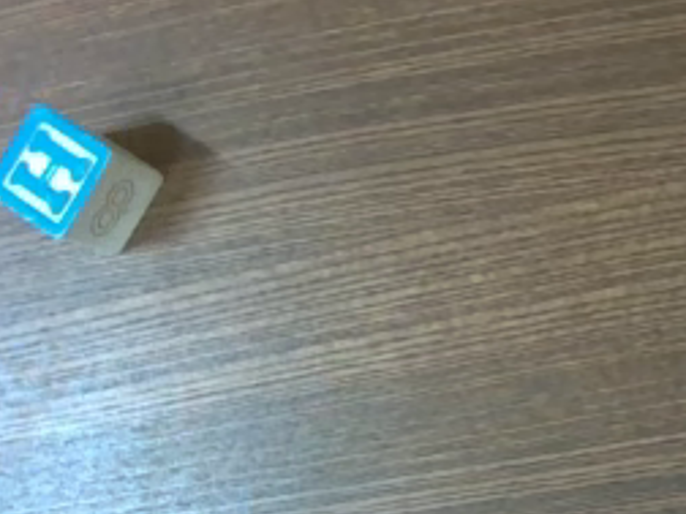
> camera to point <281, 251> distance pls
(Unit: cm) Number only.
28.1
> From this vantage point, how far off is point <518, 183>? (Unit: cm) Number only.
26.0
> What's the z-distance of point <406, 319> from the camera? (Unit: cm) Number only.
26.5
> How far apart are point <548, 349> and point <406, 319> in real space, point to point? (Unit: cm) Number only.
4.3
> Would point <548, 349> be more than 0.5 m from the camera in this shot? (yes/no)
No
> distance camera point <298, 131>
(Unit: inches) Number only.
11.2
